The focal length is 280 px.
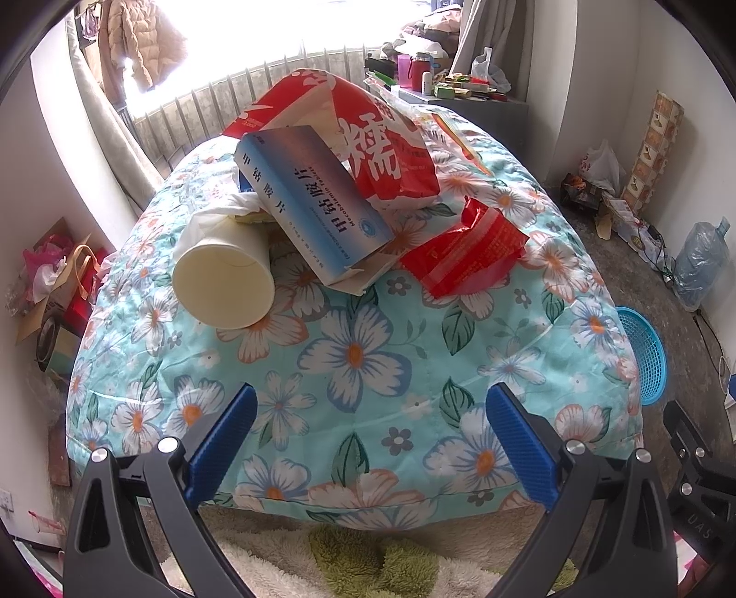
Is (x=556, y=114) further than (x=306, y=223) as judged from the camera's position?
Yes

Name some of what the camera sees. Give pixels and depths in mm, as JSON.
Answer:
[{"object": "floral quilt", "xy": [368, 368], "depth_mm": 183}]

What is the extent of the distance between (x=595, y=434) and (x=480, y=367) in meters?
0.111

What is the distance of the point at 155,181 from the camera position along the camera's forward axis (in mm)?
1080

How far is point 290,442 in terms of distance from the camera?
0.158 metres

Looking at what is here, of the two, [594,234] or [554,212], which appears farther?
[594,234]

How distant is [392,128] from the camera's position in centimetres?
18.3

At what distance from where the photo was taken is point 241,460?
15.3 cm

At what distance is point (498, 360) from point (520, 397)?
0.031 metres

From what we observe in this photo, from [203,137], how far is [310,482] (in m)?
2.540

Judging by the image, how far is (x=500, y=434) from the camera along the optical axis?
94 mm

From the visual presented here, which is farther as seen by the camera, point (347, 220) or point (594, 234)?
point (594, 234)

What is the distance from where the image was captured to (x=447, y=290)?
207 millimetres

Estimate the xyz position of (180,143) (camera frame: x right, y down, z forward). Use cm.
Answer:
(-155.5, -137.5, 165.4)

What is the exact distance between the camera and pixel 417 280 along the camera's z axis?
0.216 m

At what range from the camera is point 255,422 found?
0.164 m

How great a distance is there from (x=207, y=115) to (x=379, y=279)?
7.869 feet

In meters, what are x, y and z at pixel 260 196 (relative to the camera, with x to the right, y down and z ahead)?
(-0.080, -0.084, 0.187)
